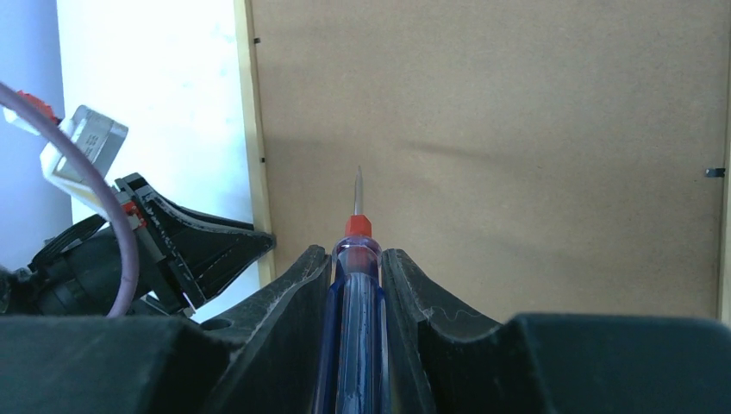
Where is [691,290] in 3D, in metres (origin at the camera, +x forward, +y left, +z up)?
(0.193, -0.172, -0.044)

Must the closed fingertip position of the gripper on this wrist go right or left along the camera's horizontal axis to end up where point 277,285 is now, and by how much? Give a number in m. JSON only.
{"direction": "left", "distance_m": 0.020}

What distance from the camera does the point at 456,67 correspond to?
0.241 m

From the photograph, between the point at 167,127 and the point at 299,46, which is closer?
the point at 299,46

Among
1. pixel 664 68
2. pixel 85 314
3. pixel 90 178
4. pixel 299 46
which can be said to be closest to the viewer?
pixel 664 68

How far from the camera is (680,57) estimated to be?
18.3cm

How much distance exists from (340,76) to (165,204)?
0.520ft

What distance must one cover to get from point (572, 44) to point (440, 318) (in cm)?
19.8

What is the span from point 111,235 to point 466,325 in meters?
0.264

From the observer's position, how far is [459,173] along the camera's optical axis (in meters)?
0.249

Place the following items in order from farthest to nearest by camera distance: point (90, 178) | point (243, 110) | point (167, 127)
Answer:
point (167, 127)
point (243, 110)
point (90, 178)

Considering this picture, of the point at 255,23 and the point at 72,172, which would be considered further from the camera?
the point at 255,23

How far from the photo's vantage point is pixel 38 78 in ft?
1.792

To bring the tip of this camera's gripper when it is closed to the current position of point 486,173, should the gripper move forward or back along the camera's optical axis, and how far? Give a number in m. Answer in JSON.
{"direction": "forward", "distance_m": 0.090}

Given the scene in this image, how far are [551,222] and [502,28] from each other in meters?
0.120

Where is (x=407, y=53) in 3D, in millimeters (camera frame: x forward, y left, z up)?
(257, -31, 106)

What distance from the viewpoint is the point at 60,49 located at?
1.757 ft

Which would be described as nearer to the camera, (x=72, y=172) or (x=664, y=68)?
(x=664, y=68)

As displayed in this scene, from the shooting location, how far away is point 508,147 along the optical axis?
0.756 ft

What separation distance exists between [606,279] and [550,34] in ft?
0.469

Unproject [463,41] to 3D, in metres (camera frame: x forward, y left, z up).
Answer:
(0.236, -0.064, 0.104)

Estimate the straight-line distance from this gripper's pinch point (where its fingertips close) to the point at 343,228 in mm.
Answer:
159

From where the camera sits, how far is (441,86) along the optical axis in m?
0.247

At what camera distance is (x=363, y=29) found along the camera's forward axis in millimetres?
272

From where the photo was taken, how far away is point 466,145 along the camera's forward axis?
24.4cm

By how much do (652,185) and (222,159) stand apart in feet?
1.152

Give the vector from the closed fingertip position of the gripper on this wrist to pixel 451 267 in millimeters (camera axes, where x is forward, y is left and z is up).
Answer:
(113, -65, -25)
